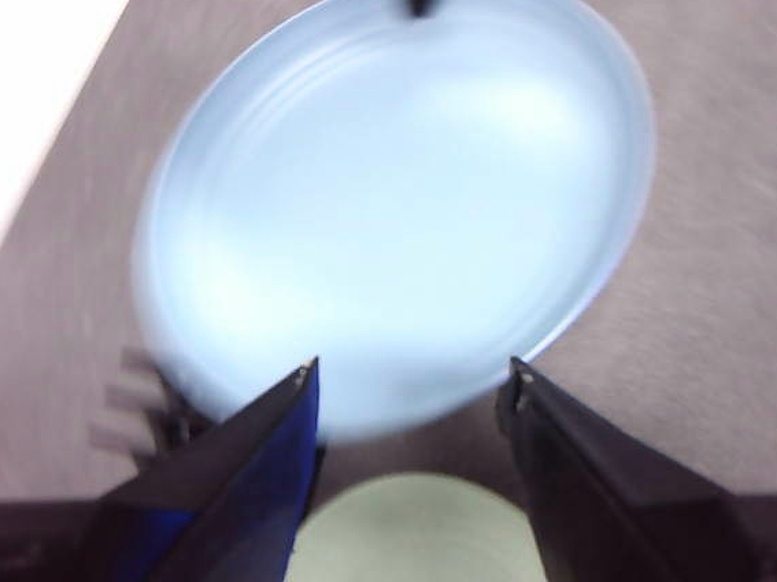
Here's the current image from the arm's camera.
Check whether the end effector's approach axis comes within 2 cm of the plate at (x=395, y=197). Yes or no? yes
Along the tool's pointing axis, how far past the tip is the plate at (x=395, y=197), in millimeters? 147 mm
